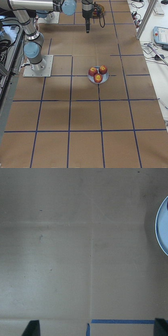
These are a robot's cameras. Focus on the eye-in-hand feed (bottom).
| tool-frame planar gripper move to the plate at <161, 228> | 16.9 cm right, 9.5 cm up |
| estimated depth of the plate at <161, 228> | 42.9 cm |
